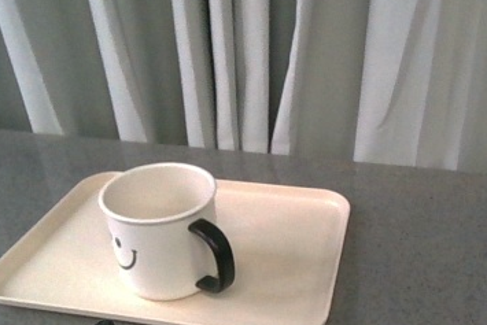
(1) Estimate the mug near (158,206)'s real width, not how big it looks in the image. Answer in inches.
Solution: 3.4 in
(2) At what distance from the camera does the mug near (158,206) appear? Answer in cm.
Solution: 49.7 cm
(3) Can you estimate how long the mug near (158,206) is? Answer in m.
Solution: 0.121 m
